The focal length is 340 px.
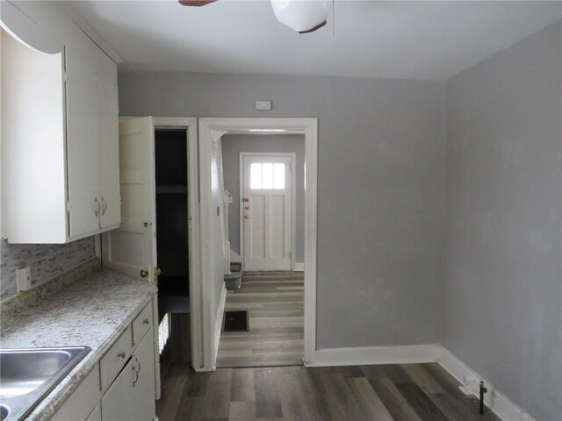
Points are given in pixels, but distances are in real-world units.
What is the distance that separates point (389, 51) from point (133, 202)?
1.99m

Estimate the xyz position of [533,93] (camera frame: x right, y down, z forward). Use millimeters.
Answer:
(1456, -676, 1959)

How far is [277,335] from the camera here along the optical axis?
3.38 meters

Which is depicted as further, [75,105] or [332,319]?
[332,319]

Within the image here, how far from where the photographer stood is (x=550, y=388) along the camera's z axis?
6.16 feet

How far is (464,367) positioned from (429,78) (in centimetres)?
228

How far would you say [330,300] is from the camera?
9.25ft

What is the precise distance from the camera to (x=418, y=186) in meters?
2.82

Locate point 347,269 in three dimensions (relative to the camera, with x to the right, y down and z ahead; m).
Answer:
(0.55, 0.49, 2.81)

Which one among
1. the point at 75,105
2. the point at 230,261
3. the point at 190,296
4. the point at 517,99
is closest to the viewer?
the point at 75,105

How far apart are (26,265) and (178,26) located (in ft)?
4.90

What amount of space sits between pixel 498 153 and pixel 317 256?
1.46 m

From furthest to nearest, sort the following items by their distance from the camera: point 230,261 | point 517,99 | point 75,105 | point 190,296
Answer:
point 230,261, point 190,296, point 517,99, point 75,105

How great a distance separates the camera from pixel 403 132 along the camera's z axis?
2.79 m

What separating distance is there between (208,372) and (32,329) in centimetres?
158

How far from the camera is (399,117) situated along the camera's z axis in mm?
2787

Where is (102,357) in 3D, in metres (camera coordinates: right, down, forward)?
(-0.71, 0.58, 1.34)

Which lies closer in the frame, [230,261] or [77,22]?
[77,22]

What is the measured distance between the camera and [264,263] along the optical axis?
584 cm

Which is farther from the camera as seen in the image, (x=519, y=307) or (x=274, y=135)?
(x=274, y=135)

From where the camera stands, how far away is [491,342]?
232 cm

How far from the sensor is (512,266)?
2.13 metres

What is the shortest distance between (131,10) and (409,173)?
7.34ft
